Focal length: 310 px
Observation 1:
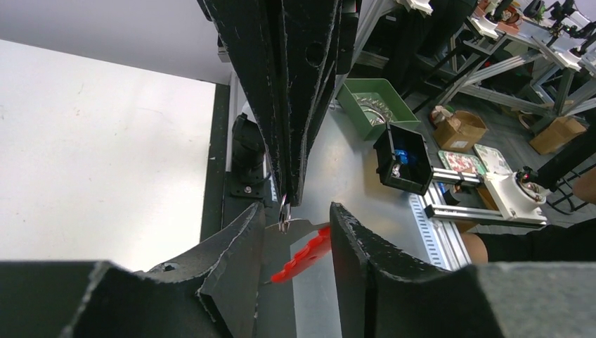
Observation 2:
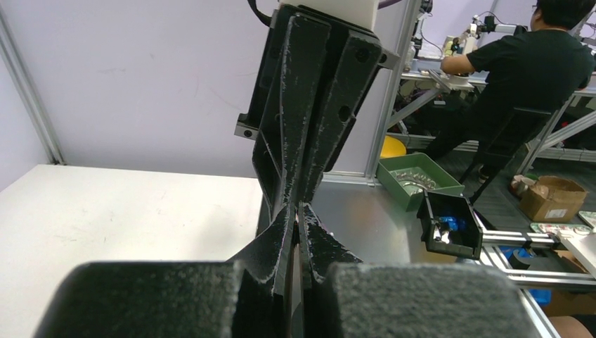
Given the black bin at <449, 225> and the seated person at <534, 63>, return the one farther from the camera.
The seated person
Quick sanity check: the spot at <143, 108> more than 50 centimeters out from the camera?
Yes
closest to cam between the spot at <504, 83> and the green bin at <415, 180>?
The green bin at <415, 180>
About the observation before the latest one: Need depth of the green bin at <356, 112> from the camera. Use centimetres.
Roughly 87.2 centimeters
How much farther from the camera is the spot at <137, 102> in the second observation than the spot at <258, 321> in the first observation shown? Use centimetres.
40.1 centimeters
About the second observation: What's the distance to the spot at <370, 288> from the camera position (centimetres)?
Roughly 3.2 centimeters
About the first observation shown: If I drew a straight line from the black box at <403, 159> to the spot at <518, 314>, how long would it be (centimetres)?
Roughly 87.4 centimeters
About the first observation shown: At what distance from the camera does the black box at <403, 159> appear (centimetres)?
Roughly 86.1 centimeters
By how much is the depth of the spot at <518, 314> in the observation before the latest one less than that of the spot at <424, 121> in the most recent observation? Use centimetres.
249.6 centimeters
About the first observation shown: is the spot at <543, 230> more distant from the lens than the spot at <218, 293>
Yes
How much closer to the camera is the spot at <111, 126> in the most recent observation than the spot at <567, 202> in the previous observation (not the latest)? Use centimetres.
194.9 centimeters
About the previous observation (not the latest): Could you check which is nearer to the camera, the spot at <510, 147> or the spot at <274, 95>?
The spot at <274, 95>
